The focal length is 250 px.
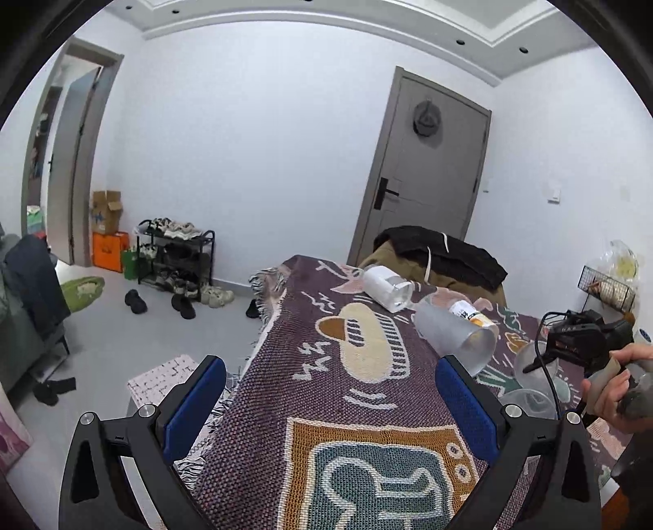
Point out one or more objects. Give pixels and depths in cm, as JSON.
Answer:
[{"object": "white cup", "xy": [386, 283], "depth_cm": 48.0}]

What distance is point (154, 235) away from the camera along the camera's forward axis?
4.906 ft

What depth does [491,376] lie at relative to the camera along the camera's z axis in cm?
33.0

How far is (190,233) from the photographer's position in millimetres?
1551

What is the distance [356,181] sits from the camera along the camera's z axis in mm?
1674

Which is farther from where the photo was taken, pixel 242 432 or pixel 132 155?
pixel 132 155

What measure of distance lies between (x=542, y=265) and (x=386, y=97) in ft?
5.004

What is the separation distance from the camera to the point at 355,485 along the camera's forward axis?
0.484 ft

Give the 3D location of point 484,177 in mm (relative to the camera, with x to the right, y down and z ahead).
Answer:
(1235, -841, 1588)

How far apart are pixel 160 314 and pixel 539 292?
2297 millimetres

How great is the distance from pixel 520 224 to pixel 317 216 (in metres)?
1.391

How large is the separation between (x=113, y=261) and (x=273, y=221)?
1.559 m

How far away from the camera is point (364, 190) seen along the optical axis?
169.9 cm

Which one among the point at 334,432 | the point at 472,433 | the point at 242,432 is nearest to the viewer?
the point at 472,433

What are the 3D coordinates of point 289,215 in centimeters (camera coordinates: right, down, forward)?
(-28.6, -49.0, 175.1)

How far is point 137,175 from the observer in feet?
5.049

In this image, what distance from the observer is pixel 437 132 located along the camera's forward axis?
59.74 inches

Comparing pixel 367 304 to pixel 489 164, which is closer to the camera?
pixel 367 304
